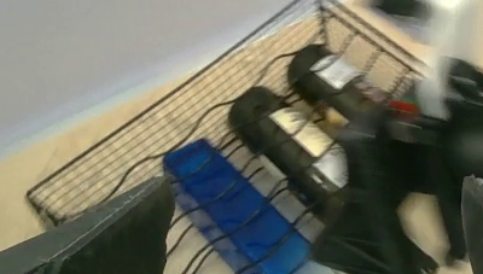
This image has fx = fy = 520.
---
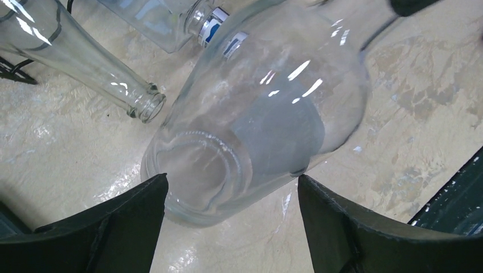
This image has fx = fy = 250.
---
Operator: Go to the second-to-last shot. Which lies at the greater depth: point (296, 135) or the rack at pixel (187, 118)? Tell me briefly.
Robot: The rack at pixel (187, 118), by depth.
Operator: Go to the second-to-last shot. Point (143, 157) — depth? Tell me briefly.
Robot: 27.7in.
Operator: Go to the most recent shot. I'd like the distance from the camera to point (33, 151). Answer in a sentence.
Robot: It's 8.9in away.
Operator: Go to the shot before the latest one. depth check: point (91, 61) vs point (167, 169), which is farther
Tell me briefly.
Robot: Probably point (91, 61).
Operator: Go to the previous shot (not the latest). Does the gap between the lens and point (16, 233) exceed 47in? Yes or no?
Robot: No
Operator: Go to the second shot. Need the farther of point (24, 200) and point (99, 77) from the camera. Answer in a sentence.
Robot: Point (24, 200) is farther.
